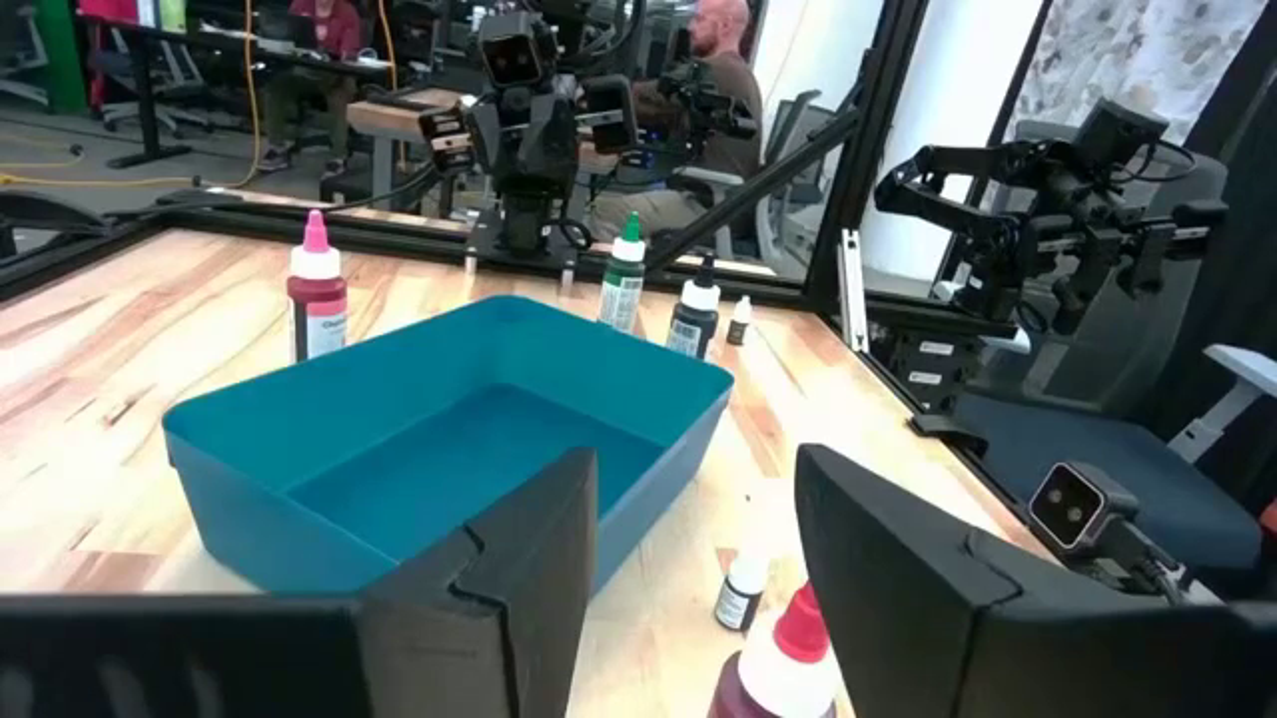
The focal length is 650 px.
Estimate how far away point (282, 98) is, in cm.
343.7
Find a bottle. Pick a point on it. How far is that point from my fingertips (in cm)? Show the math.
Where the fingertips would meet: pixel (703, 478), depth ≈ 11.0 cm
Bottle: pixel (316, 286), depth ≈ 36.2 cm
Forward = object depth − fingertip depth = 36.2 − 11.0 = 25.2 cm
Right of the fingertips ≈ -19.4 cm
Down from the fingertips ≈ -6.4 cm
Total distance = √(forward² + right² + down²) = √(25.2² + (-19.4)² + (-6.4)²) = 32.4 cm
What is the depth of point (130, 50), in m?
3.260
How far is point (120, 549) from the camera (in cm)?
28.7
